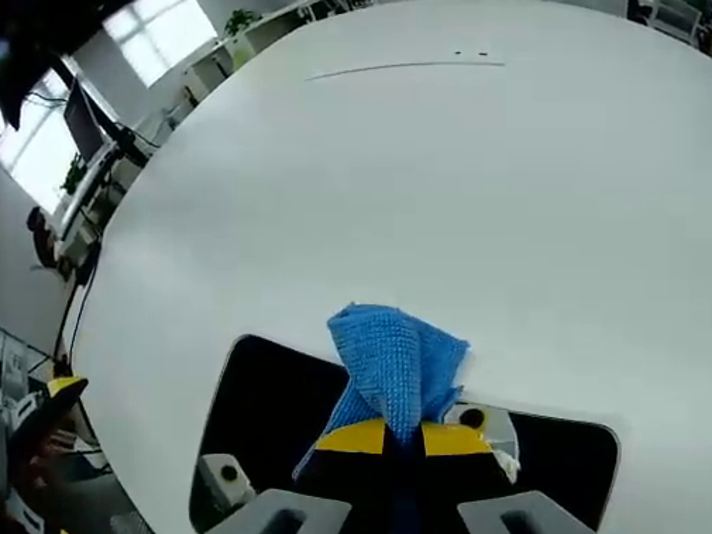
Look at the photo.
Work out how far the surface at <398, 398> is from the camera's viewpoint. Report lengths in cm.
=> 9.5 centimeters
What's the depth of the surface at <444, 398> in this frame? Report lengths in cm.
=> 10.8 centimeters
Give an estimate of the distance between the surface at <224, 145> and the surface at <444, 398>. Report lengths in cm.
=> 41.5 centimeters
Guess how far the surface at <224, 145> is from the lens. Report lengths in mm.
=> 371 millimeters
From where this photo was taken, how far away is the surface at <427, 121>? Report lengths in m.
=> 0.237 meters
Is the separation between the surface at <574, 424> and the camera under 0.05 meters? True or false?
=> False
